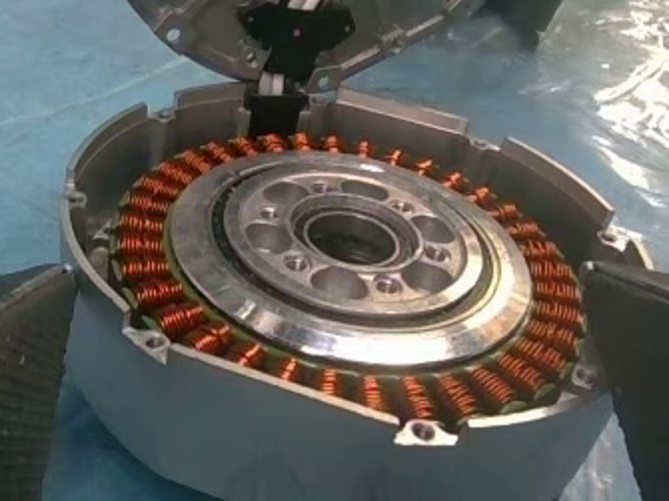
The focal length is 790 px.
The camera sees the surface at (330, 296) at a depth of 11 cm.
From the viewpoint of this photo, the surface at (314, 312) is 11 cm away.
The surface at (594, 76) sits 29 cm from the camera.
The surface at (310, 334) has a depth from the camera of 11 cm.
